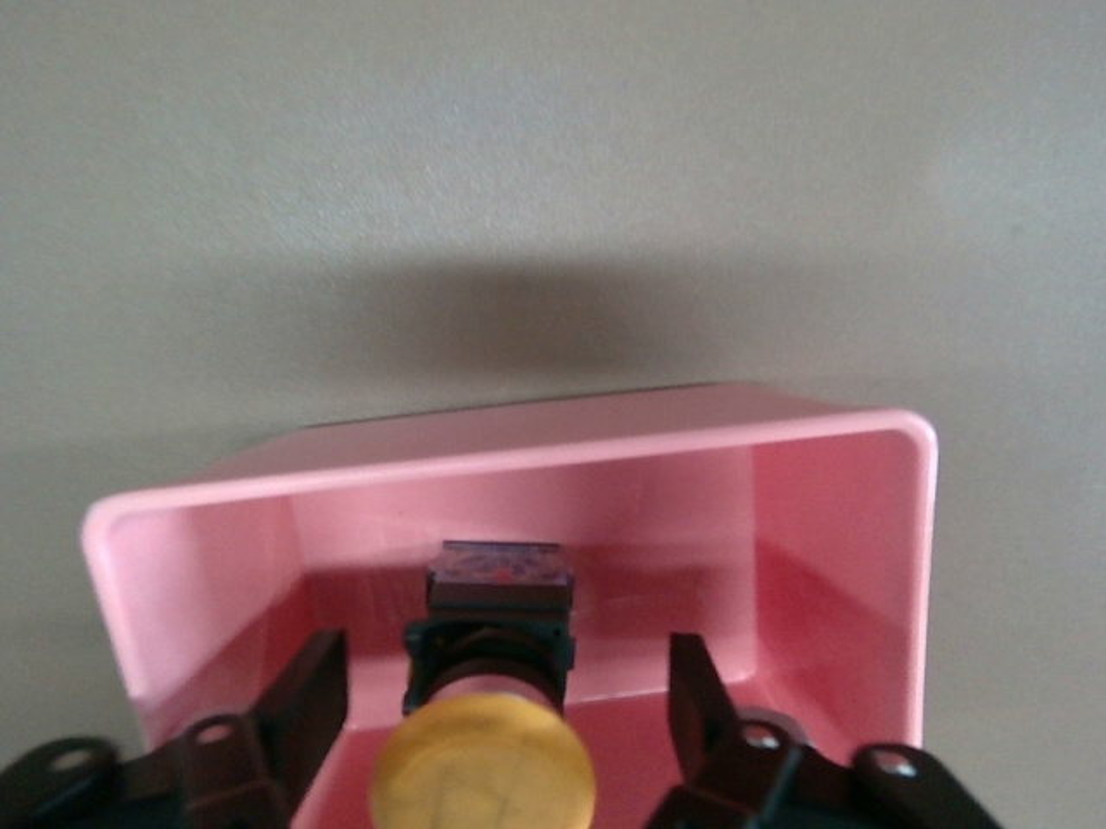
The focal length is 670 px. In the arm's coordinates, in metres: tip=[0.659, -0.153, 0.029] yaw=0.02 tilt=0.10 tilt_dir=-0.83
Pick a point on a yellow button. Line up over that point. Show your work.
Yellow button: at (484, 771)
Spot straight below the gripper: (511, 601)
Error right in the picture ≈ -0.006 m
Error up in the picture ≈ 0.013 m, after correcting for the viewing angle (in raw pixels, the point is below the landing spot)
Picture right, in the arm's axes = (cos(yaw), sin(yaw)) = (cos(0.02), sin(0.02)) = (1.000, 0.020)
Picture up, in the arm's axes = (-sin(yaw), cos(yaw)) = (-0.020, 1.000)
Move = error right × picture right + error up × picture up = -0.006 × (1.000, 0.020) + 0.013 × (-0.020, 1.000) = (-0.006, 0.013) m
Target = tip + move = (0.659, -0.153) + (-0.006, 0.013) = (0.653, -0.140) m
Distance to move = √((-0.006)² + 0.013²) = 0.014 m
Lined up before moving (within 0.02 m)? 0.014 < 0.02, so yes
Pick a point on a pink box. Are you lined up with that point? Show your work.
Pink box: at (830, 551)
Spot straight below the gripper: (511, 601)
Error right in the picture ≈ 0.076 m
Error up in the picture ≈ 0.026 m
Picture right, in the arm's axes = (cos(yaw), sin(yaw)) = (cos(0.02), sin(0.02)) = (1.000, 0.020)
Picture up, in the arm's axes = (-sin(yaw), cos(yaw)) = (-0.020, 1.000)
Move = error right × picture right + error up × picture up = 0.076 × (1.000, 0.020) + 0.026 × (-0.020, 1.000) = (0.075, 0.028) m
Target = tip + move = (0.659, -0.153) + (0.075, 0.028) = (0.734, -0.125) m
Distance to move = √(0.075² + 0.028²) = 0.080 m
Lined up (within 0.02 m)? 0.080 ≥ 0.02, so no
